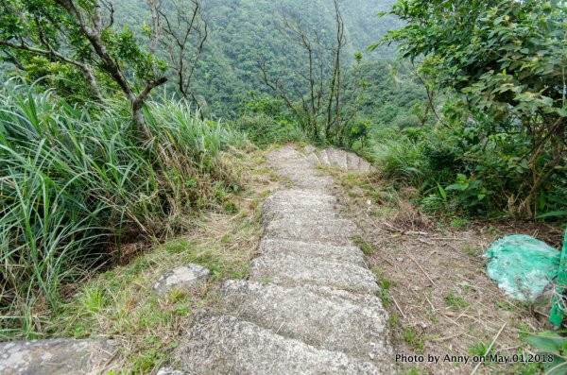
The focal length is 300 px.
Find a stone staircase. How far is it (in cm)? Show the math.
Position in the image: (298, 290)
Endpoints: (267, 373), (345, 152)
Size in pixels = sqrt((345 - 267)^2 + (373 - 152)^2) = 234 px
Real size: about 153.8 cm
Depth = focal length * real size / size in pixels = 300 * 153.8 / 234 = 197.2 cm
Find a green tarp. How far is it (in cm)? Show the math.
Position in the image: (522, 265)
Endpoints: (484, 256), (557, 272)
Size in pixels = sqrt((557 - 484)^2 + (272 - 256)^2) = 75 px
Real size: about 55.0 cm
Depth = focal length * real size / size in pixels = 300 * 55.0 / 75 = 220.0 cm
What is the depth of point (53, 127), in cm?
269.9
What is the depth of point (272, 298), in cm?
199.6
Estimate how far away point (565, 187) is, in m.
2.823
